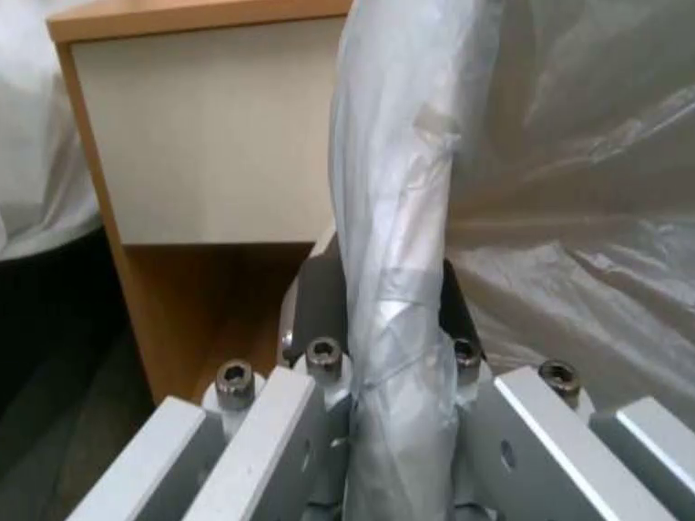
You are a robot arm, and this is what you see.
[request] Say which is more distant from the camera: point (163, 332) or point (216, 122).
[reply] Point (163, 332).
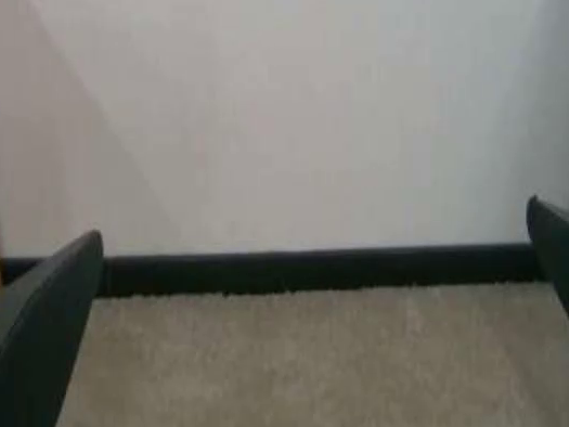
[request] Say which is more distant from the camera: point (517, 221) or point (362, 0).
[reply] Point (517, 221).
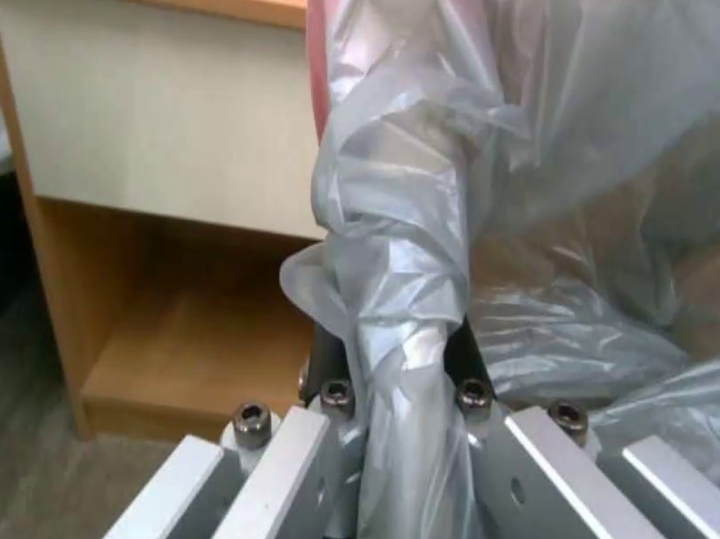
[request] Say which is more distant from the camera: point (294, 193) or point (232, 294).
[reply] Point (232, 294).
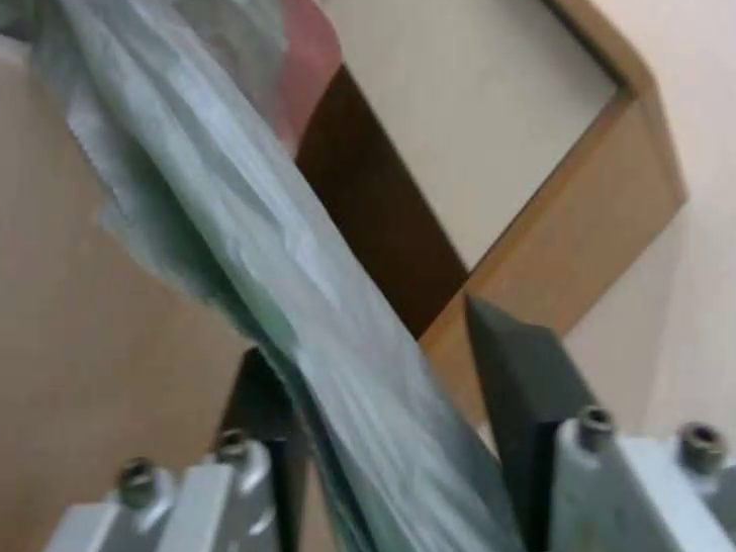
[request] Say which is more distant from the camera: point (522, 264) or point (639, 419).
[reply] Point (639, 419).
